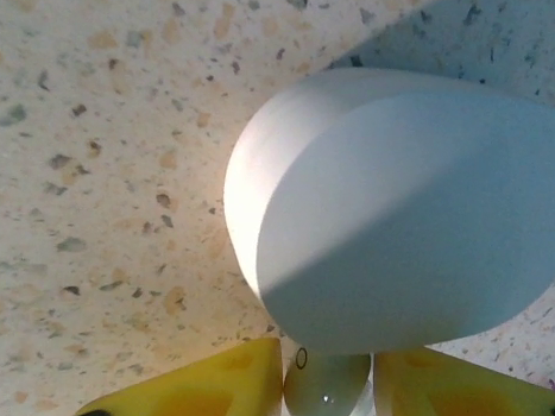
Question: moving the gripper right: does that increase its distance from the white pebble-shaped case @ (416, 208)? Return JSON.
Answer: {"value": false}

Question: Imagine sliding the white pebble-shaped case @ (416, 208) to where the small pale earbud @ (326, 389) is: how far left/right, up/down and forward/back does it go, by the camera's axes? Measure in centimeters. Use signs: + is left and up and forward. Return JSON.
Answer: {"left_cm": 1.1, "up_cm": -3.4, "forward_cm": 2.6}

